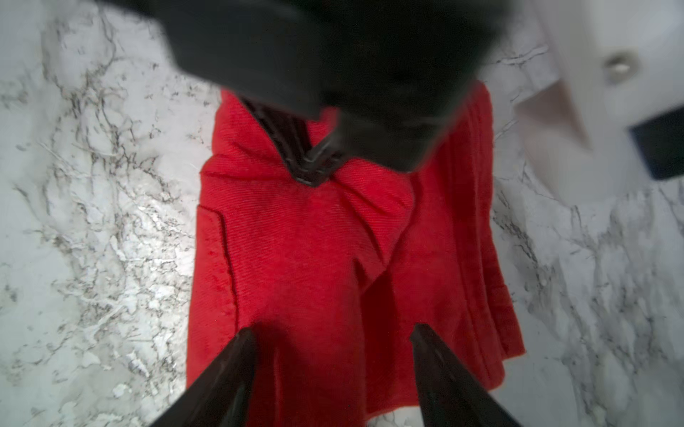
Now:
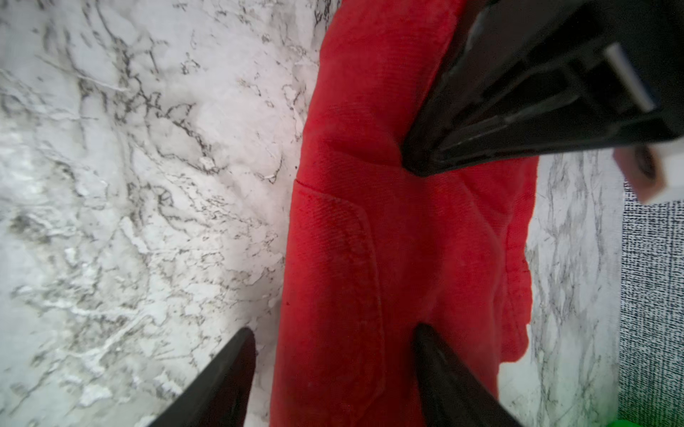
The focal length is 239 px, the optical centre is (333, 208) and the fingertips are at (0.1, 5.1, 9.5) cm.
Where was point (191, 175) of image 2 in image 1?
[154, 205]
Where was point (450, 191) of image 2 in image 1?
[321, 197]
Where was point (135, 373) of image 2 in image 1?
[115, 349]
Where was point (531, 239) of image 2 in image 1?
[544, 253]
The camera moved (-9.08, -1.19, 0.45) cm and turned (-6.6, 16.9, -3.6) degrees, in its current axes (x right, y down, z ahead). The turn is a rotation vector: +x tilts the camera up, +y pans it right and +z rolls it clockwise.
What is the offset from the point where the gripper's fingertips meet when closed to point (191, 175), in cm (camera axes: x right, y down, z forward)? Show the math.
Match in image 1: (154, 205)
Lens distortion: small
With the camera's turn undone = (154, 205) rotated by (6.6, -16.9, 3.6) degrees = (5, 153)
Disparity in x = 5 - 191 = -186 px
Pixels from centre = 5 - 333 = -328 px
Depth = (focal length * move right - pixels from centre * move ahead) / disparity = (239 * (-9.08) - (-328) * 0.45) / (-186) = (-2170.12 - (-147.6)) / (-186) = -2022.52 / (-186) = 10.9 cm
Right of the camera = (x - centre x) * depth / focal length = (191 - 333) * 10.9 / 239 = -6.5 cm
Down from the camera = (y - centre y) * depth / focal length = (175 - 208) * 10.9 / 239 = -1.5 cm
From the fingertips = (right, down, depth) - fingertips = (-6.5, -1.5, 10.9) - (0.1, 5.1, 9.5) = (-6.6, -6.6, 1.4) cm
Between the fingers? no
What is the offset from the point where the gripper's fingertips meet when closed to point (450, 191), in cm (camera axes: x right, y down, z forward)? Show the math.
Match in image 1: (321, 197)
Lens distortion: small
With the camera's turn undone = (321, 197) rotated by (6.6, -16.9, 3.6) degrees = (248, 164)
Disparity in x = 248 - 450 = -202 px
Pixels from centre = 248 - 333 = -85 px
Depth = (focal length * move right - pixels from centre * move ahead) / disparity = (239 * (-9.08) - (-85) * 0.45) / (-202) = (-2170.12 - (-38.25)) / (-202) = -2131.87 / (-202) = 10.6 cm
Right of the camera = (x - centre x) * depth / focal length = (450 - 333) * 10.6 / 239 = 5.2 cm
Down from the camera = (y - centre y) * depth / focal length = (191 - 208) * 10.6 / 239 = -0.8 cm
From the fingertips = (right, down, depth) - fingertips = (5.2, -0.8, 10.6) - (0.1, 5.1, 9.5) = (5.1, -5.9, 1.1) cm
Between the fingers? no
